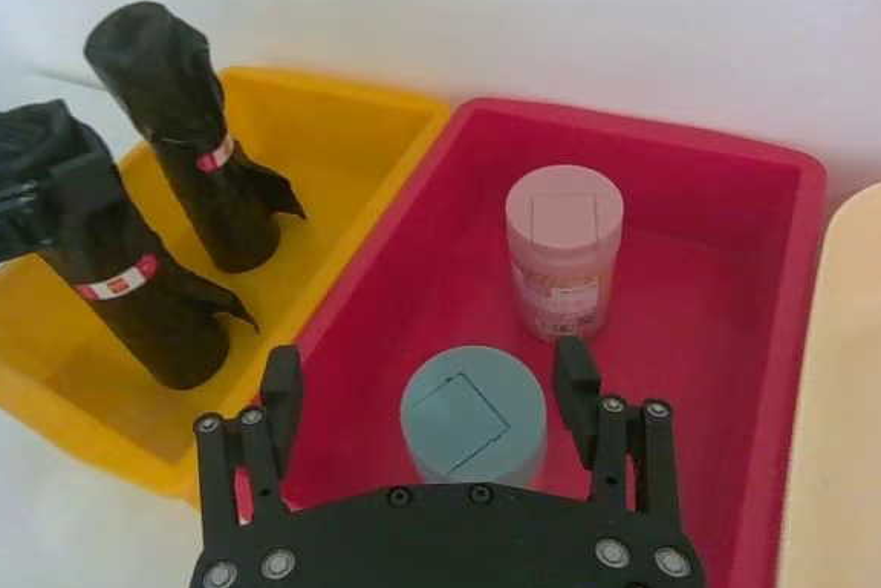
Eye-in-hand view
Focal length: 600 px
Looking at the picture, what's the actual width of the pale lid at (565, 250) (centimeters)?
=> 4.8 centimeters
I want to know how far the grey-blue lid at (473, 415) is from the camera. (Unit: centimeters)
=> It's about 20.0 centimeters away.
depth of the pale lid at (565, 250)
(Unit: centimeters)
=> The camera is 24.6 centimeters from the pale lid at (565, 250).
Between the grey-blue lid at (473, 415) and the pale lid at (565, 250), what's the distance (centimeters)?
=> Best guess: 8.2 centimeters.
